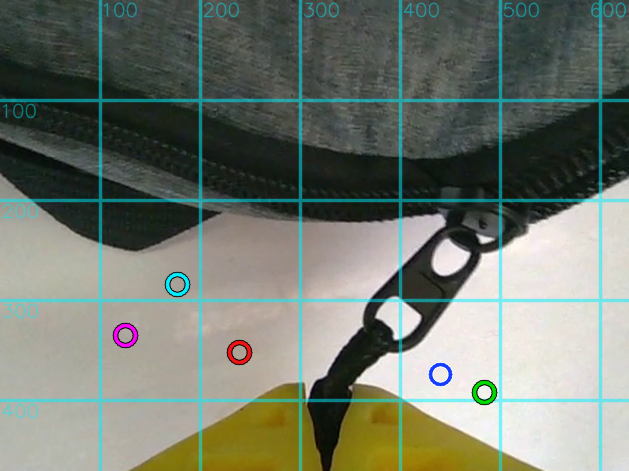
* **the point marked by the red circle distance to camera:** 17.0cm
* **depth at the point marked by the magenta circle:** 16.2cm
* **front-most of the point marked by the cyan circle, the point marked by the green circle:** the point marked by the cyan circle
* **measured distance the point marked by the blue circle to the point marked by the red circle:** 6.5cm
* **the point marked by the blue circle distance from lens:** 18.6cm
